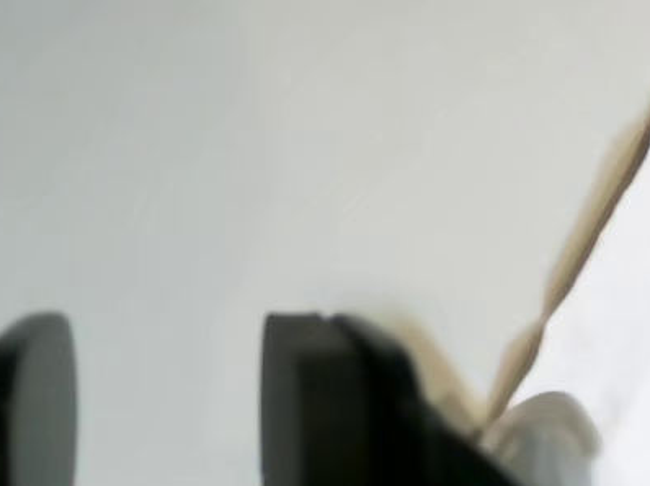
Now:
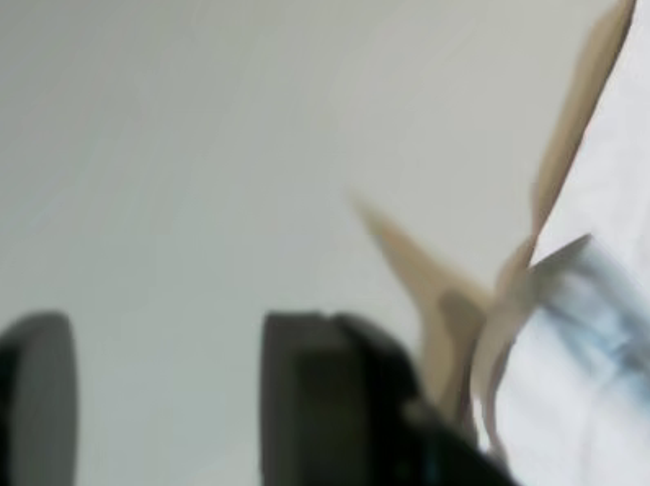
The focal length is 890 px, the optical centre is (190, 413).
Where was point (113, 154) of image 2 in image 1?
[200, 116]
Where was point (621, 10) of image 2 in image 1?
[640, 130]
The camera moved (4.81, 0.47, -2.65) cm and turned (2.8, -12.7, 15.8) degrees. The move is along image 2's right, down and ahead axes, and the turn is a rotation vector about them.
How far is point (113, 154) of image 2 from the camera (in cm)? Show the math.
Same point in image 1: (200, 116)
Lens distortion: small
Corrected for the turn = (200, 116) rotated by (-2.8, 12.7, -15.8) degrees = (320, 140)
Disparity in x = 320 - 113 = 207 px
Pixels from centre = 320 - 190 = 130 px
Depth = (focal length × move right - pixels from centre × move ahead) / disparity = (890 × 4.81 - 130 × (-2.65)) / 207 = (4280.9 - (-344.5)) / 207 = 4625.4 / 207 = 22.3 cm
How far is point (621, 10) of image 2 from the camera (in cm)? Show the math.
Same point in image 1: (640, 130)
Lens distortion: small
Corrected for the turn = (640, 130) rotated by (-2.8, 12.7, -15.8) degrees = (802, -13)
Disparity in x = 802 - 621 = 181 px
Pixels from centre = 802 - 190 = 612 px
Depth = (focal length × move right - pixels from centre × move ahead) / disparity = (890 × 4.81 - 612 × (-2.65)) / 181 = (4280.9 - (-1621.8)) / 181 = 5902.7 / 181 = 32.6 cm
